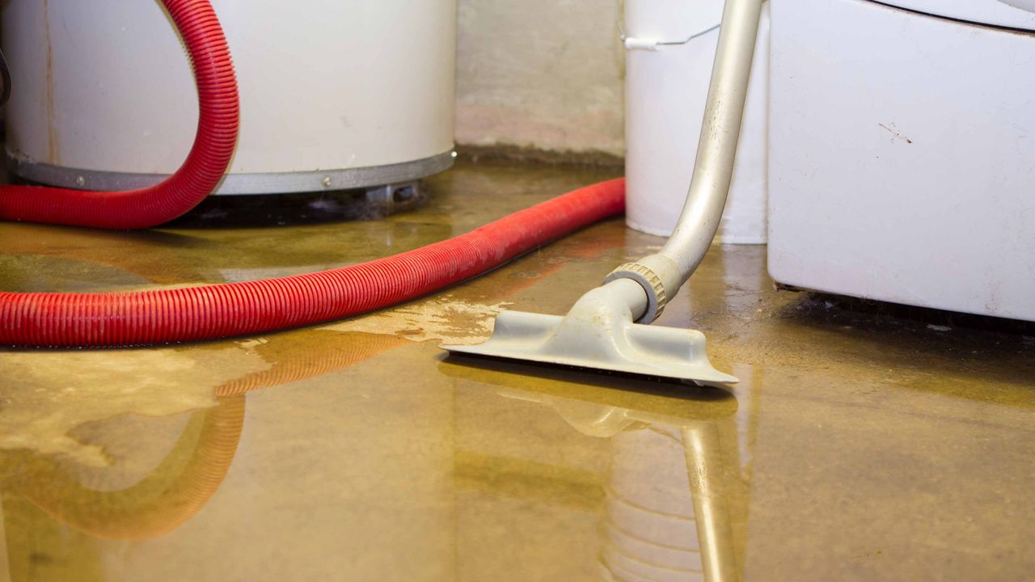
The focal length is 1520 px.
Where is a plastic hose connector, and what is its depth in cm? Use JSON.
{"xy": [651, 282], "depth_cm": 142.1}
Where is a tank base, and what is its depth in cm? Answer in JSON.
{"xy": [239, 181], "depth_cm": 190.6}
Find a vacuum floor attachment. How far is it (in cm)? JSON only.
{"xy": [599, 342], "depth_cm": 135.1}
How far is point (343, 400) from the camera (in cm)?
131.2
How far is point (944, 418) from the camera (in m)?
1.30
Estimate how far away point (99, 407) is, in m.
1.28
